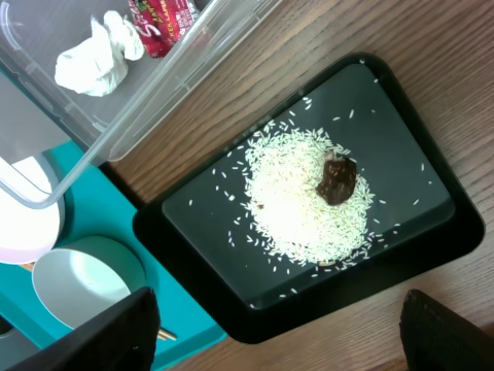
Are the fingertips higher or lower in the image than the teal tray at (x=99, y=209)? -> Lower
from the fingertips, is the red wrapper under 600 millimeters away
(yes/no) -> Yes
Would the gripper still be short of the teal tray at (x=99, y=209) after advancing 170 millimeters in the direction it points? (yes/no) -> Yes
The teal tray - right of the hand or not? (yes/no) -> No
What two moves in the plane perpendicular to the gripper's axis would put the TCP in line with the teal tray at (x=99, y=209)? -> Left 199 millimeters; down 107 millimeters
